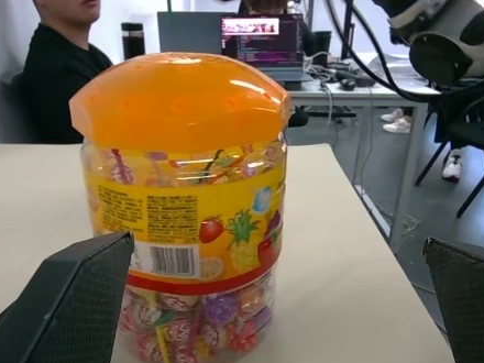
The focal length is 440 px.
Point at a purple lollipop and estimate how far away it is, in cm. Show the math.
Pixel: (221, 307)
Endpoints: (203, 312), (236, 308)
Size in the image = sqrt((236 - 203)^2 + (312 - 308)^2) = 33 px
Actual size: about 2.0 cm
Distance = focal length * actual size / size in the image = 440 * 2.0 / 33 = 26.7 cm
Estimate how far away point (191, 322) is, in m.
0.258
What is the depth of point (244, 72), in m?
0.233
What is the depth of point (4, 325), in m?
0.062
